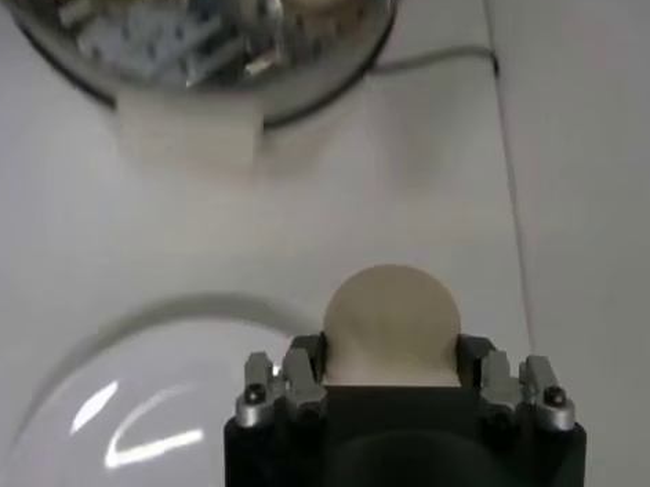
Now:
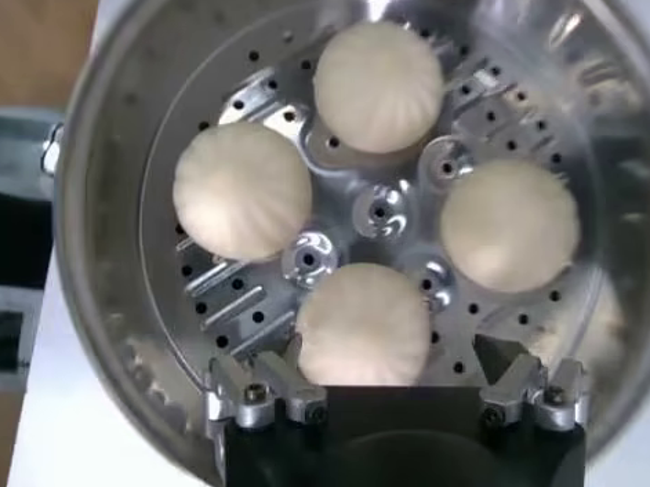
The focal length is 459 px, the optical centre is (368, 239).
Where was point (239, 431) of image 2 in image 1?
on the gripper
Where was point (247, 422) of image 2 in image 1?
on the gripper
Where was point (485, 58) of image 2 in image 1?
out of view
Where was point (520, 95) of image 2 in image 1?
out of view
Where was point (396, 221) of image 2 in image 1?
out of view
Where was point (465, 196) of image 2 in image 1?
out of view
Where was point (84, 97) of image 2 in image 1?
out of view
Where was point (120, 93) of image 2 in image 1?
out of view
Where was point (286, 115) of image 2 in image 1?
out of view
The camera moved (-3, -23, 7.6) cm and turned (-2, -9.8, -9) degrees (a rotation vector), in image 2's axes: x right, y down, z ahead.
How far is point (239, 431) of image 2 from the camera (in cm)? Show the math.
Match in image 1: it moves with the camera, so can't triangulate
Estimated depth ≈ 14.1 cm
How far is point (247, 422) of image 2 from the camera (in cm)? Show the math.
Match in image 1: it moves with the camera, so can't triangulate
Estimated depth ≈ 14.1 cm
